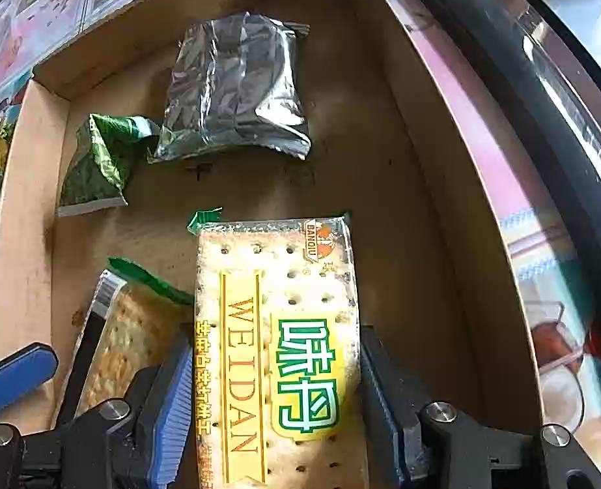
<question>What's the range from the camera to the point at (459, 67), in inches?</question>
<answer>I'd estimate 6.1 in.</answer>
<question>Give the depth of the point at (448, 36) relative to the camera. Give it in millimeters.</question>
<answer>That's 160 mm.</answer>
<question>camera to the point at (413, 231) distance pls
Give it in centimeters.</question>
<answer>13.7 cm or so.</answer>
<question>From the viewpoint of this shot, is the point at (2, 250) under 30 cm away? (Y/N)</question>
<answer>Y</answer>
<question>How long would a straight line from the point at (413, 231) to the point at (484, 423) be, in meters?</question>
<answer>approx 0.071 m</answer>
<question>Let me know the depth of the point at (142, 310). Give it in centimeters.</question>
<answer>Close to 13.9 cm.</answer>
